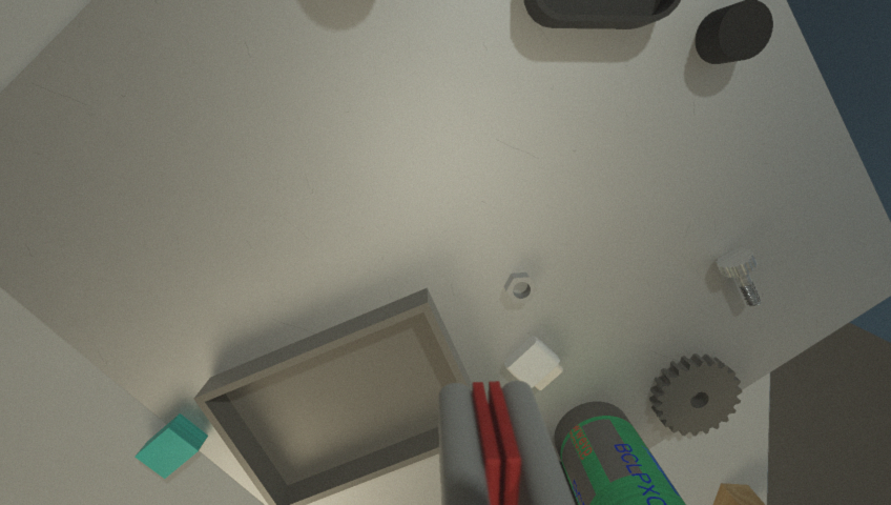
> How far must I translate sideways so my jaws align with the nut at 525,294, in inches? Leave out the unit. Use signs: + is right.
2.0
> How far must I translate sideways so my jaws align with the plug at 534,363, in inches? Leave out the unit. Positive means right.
2.2
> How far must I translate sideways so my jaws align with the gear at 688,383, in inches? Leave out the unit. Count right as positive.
6.2
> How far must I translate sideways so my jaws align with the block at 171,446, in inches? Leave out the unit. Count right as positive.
-6.6
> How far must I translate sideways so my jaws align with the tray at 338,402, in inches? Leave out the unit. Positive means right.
-2.6
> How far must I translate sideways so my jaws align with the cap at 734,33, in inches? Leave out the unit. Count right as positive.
5.6
